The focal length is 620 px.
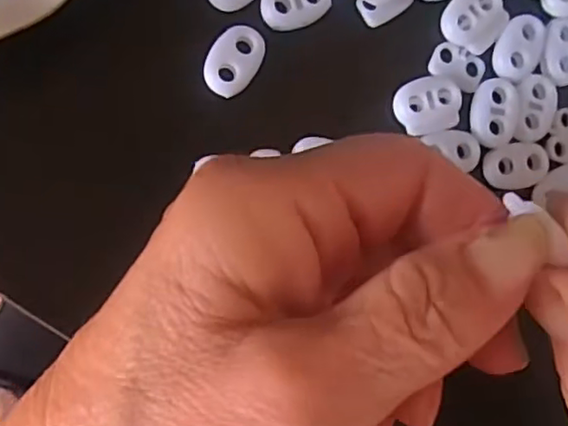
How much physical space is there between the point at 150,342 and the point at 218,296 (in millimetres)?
14

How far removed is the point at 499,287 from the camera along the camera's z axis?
11.9 cm

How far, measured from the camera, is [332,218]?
0.118 meters

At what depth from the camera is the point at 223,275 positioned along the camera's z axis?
0.351 ft

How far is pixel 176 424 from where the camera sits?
100mm

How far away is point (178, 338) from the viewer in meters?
0.105

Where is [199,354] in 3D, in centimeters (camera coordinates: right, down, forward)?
(-1.4, 2.4, 10.4)

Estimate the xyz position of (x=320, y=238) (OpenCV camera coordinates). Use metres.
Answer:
(0.007, 0.005, 0.117)

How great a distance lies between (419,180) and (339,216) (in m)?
0.022

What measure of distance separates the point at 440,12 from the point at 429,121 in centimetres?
3.8

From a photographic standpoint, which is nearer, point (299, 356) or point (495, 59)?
point (299, 356)

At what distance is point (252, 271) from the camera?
108 millimetres

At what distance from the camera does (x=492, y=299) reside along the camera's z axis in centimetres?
11.8

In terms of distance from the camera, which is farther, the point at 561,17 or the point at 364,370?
the point at 561,17

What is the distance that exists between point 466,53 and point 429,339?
13.5 centimetres

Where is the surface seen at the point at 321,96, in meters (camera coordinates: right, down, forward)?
(0.013, -0.039, 0.212)

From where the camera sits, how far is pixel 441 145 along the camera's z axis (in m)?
0.207

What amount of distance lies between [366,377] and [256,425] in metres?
0.020

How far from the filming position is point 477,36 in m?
0.213

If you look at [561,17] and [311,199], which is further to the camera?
[561,17]
